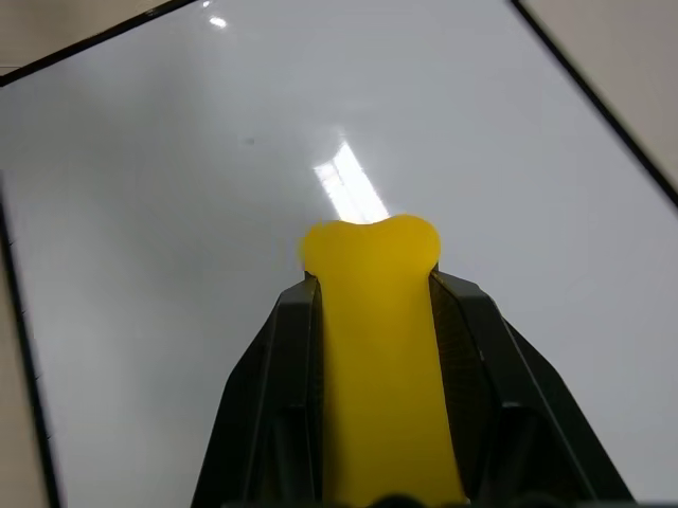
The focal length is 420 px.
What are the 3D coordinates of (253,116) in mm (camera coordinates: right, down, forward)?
(-30, -52, 157)

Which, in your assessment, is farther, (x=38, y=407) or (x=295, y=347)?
(x=38, y=407)

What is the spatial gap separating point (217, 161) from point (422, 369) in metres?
0.106

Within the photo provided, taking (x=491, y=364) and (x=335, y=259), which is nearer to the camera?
(x=491, y=364)

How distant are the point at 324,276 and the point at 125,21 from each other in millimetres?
149

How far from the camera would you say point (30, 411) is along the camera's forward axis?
0.422ft

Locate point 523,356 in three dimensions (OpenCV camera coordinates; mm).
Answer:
(32, 17, 70)

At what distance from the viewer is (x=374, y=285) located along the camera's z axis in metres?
0.095

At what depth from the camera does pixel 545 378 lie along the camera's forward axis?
6.6cm

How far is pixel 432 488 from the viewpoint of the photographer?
0.076 meters

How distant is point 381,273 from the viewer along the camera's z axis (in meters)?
0.096

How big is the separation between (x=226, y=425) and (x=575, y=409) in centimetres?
5.3

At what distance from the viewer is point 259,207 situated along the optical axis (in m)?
0.147

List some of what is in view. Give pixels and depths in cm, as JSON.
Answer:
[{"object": "eraser", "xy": [373, 316], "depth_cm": 9.1}]

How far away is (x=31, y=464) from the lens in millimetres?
124

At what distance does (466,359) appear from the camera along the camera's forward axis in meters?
0.071

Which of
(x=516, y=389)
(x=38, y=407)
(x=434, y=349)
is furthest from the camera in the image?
(x=38, y=407)

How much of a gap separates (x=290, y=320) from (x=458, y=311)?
30 mm
